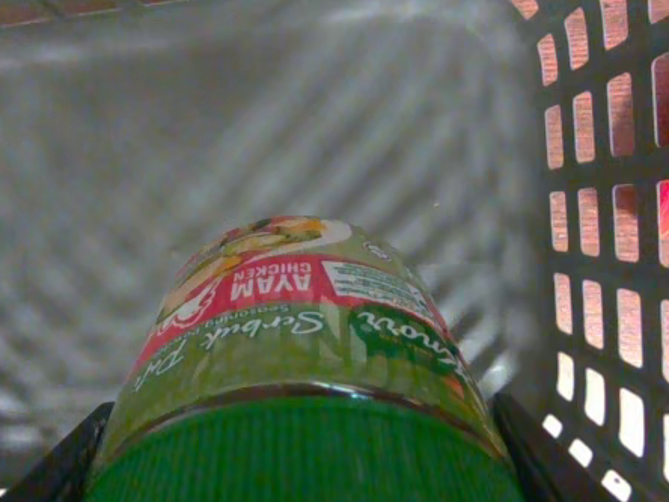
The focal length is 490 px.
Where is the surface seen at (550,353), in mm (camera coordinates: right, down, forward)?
(98, 47, 227)

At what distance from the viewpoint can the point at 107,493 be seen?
2.38 inches

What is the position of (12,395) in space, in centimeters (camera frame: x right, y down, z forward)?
(-17.9, 8.0, 26.3)

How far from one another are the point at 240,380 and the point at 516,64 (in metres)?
0.21

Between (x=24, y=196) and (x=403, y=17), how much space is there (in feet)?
0.70

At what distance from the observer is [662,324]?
15.1 centimetres

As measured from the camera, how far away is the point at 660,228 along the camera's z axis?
0.486 ft

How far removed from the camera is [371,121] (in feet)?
0.78

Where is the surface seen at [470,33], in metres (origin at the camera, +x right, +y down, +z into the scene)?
(0.063, -0.101, 0.227)

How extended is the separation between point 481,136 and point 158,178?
0.16 m

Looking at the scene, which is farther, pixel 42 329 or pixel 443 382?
pixel 42 329

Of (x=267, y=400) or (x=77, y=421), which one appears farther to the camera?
(x=77, y=421)

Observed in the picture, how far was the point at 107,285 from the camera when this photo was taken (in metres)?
0.25

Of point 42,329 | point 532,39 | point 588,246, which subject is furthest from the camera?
point 42,329

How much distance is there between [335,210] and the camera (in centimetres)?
24.2

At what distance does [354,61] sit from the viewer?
23.5 cm

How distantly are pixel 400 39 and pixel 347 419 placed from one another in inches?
8.33

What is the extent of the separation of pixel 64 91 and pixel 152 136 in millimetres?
52

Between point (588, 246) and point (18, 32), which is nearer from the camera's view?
point (588, 246)

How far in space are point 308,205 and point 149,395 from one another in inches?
7.01

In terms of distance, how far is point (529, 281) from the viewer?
0.23 metres

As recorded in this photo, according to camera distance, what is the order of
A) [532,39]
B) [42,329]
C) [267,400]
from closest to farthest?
[267,400], [532,39], [42,329]

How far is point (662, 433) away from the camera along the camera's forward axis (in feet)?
0.51
